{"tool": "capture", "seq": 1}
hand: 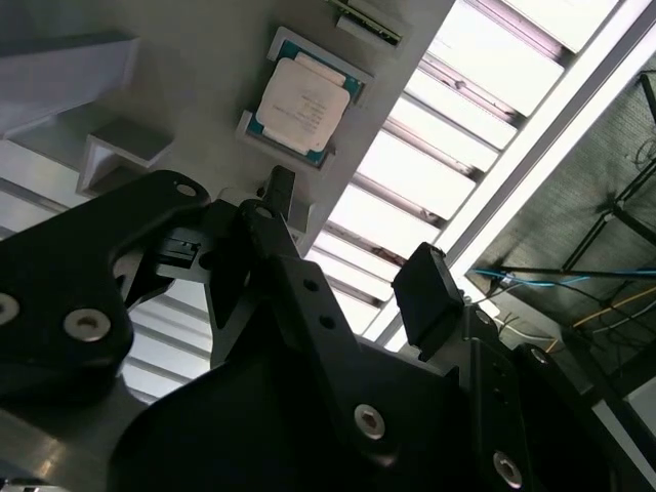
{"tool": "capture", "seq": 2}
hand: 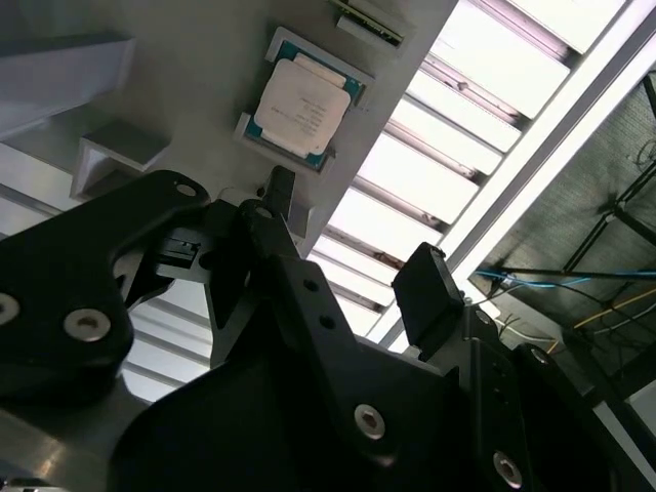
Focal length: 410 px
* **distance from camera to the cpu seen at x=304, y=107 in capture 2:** 216 millimeters
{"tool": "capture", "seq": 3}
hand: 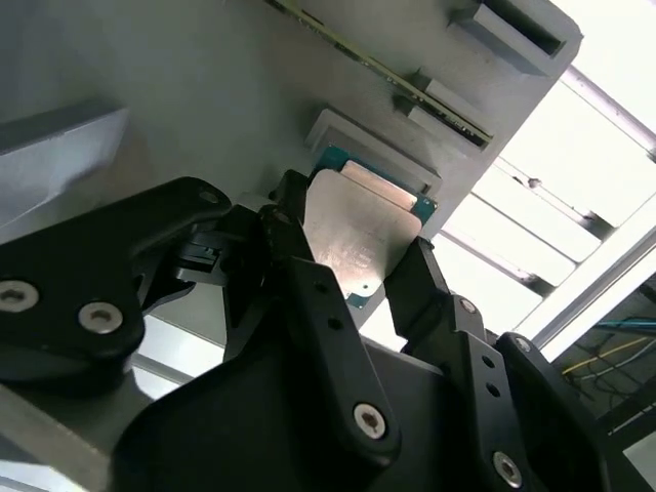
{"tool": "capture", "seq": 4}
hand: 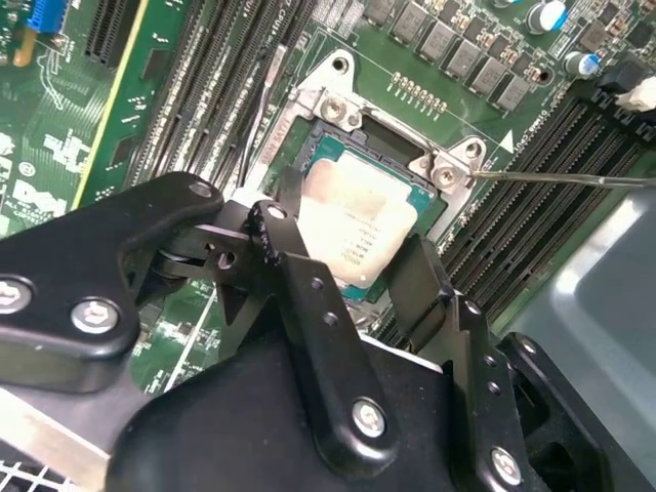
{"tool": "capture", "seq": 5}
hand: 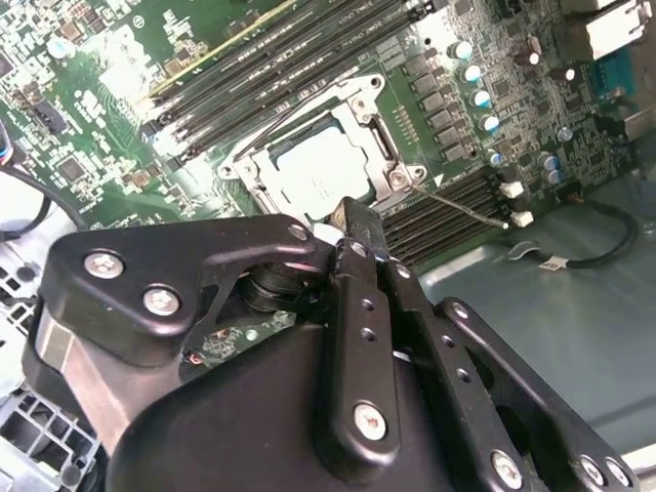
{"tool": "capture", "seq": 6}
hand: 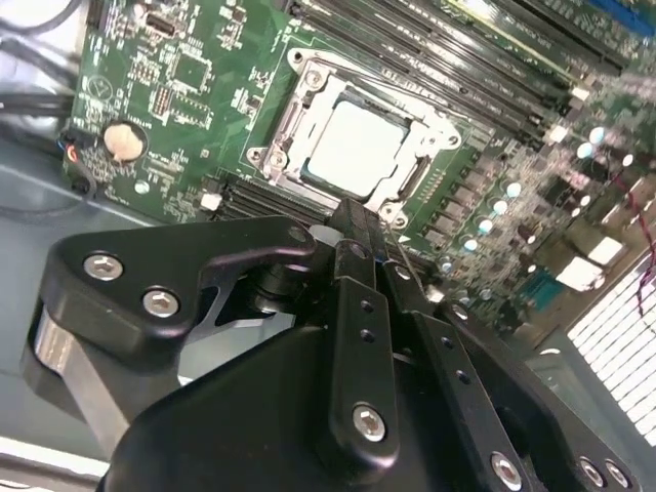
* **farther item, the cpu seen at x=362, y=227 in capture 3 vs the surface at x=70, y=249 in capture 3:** The cpu seen at x=362, y=227 in capture 3
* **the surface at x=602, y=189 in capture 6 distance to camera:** 240 millimeters
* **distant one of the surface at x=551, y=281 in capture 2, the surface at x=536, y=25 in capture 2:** The surface at x=551, y=281 in capture 2
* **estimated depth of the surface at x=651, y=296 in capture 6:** 210 millimeters
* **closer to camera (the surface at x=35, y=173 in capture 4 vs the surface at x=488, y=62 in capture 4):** The surface at x=488, y=62 in capture 4
